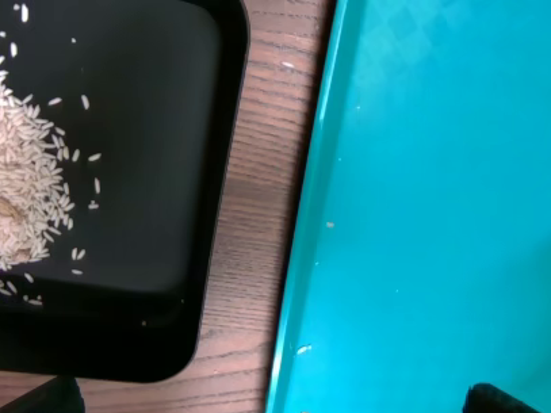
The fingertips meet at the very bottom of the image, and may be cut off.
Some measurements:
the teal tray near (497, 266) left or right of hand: right
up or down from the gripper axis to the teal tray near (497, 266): down
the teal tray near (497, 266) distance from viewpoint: 26 cm
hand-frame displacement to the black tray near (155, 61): 5 cm left, 6 cm up, 14 cm forward
